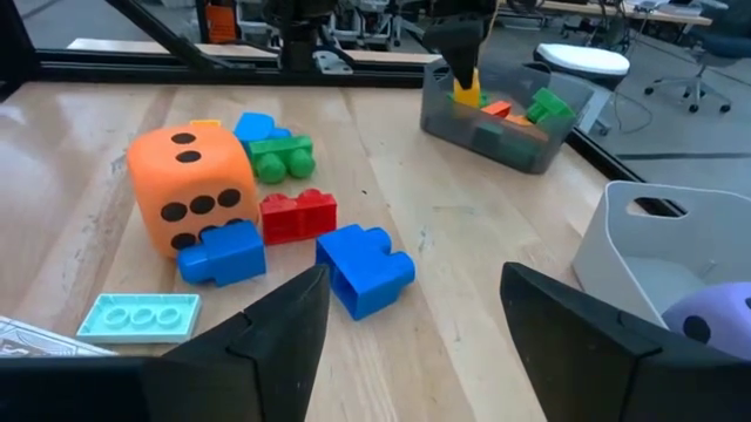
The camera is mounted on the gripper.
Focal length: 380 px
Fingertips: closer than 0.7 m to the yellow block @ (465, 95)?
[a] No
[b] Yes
b
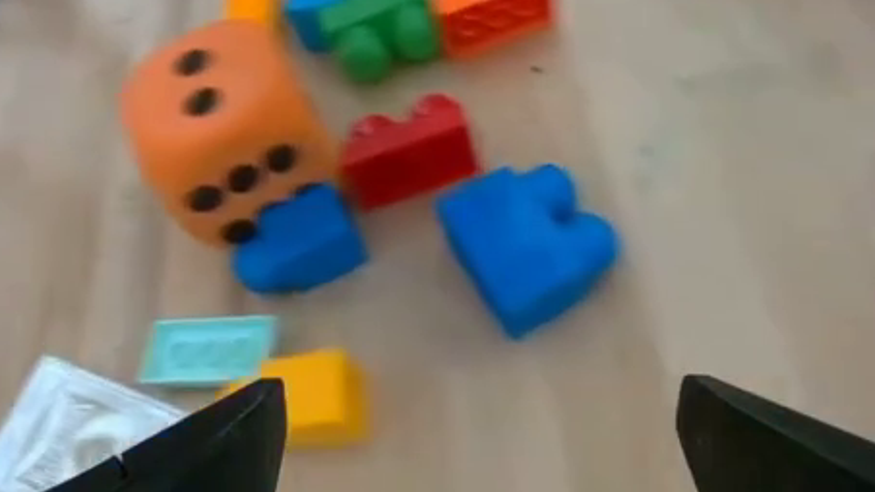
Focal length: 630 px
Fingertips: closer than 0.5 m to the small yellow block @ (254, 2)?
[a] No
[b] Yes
b
